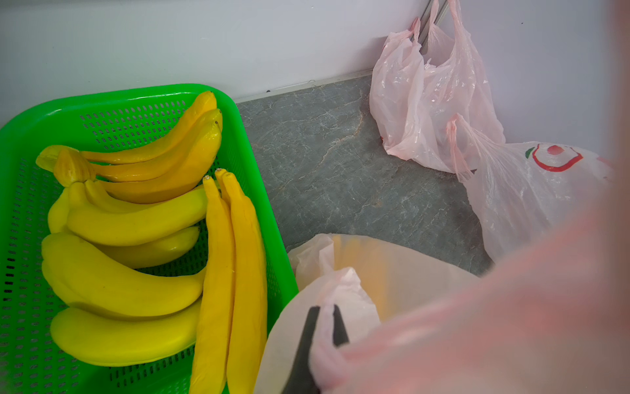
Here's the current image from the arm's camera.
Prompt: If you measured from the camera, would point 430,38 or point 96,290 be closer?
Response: Point 96,290

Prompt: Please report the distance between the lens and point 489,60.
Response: 50.6 centimetres

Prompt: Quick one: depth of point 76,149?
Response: 28.5 centimetres

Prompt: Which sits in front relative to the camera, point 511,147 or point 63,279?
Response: Point 63,279

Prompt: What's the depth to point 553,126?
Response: 44.9 centimetres

